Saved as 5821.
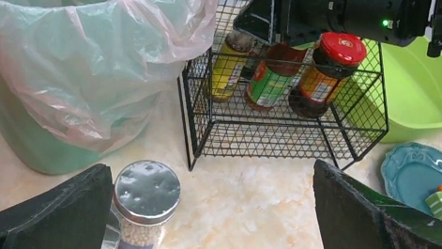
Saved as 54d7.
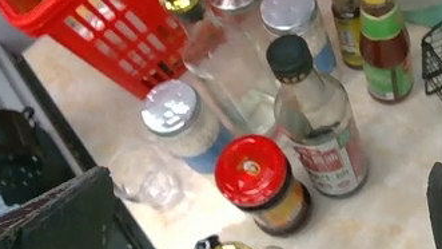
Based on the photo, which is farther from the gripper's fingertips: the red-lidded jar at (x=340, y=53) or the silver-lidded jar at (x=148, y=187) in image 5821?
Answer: The red-lidded jar.
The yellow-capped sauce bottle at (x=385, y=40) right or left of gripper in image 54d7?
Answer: Right.
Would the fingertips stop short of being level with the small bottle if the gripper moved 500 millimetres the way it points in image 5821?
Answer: Nope.
